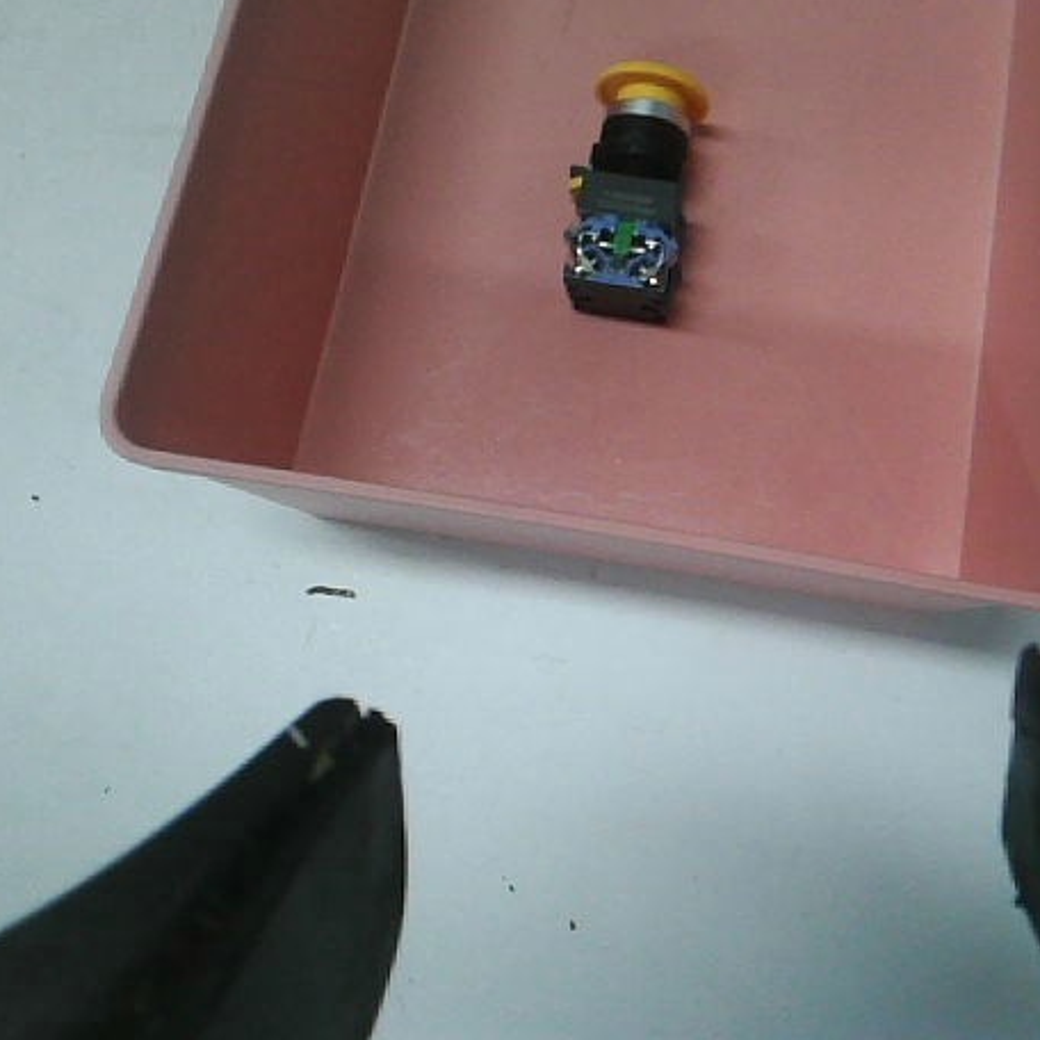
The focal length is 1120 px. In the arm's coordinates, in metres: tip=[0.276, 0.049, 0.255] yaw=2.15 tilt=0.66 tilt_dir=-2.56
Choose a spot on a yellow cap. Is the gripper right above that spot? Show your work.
Yellow cap: at (628, 80)
Where the gripper would land: (700, 802)
Error right in the picture ≈ -0.019 m
Error up in the picture ≈ 0.224 m
Picture right, in the arm's axes = (cos(yaw), sin(yaw)) = (cos(2.15), sin(2.15)) = (-0.547, 0.837)
Picture up, in the arm's axes = (-sin(yaw), cos(yaw)) = (-0.837, -0.547)
Move = error right × picture right + error up × picture up = -0.019 × (-0.547, 0.837) + 0.224 × (-0.837, -0.547) = (-0.177, -0.138) m
Goal = tip + move = (0.276, 0.049) + (-0.177, -0.138) = (0.099, -0.089) m
Distance to move = √((-0.177)² + (-0.138)²) = 0.224 m
Lined up (within 0.02 m)? 0.224 ≥ 0.02, so no
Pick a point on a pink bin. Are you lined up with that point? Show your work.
Pink bin: at (860, 413)
Where the gripper would land: (700, 802)
Error right in the picture ≈ 0.056 m
Error up in the picture ≈ 0.121 m
Picture right, in the arm's axes = (cos(yaw), sin(yaw)) = (cos(2.15), sin(2.15)) = (-0.547, 0.837)
Picture up, in the arm's axes = (-sin(yaw), cos(yaw)) = (-0.837, -0.547)
Move = error right × picture right + error up × picture up = 0.056 × (-0.547, 0.837) + 0.121 × (-0.837, -0.547) = (-0.132, -0.019) m
Goal = tip + move = (0.276, 0.049) + (-0.132, -0.019) = (0.144, 0.030) m
Distance to move = √((-0.132)² + (-0.019)²) = 0.133 m
Lined up (within 0.02 m)? 0.133 ≥ 0.02, so no
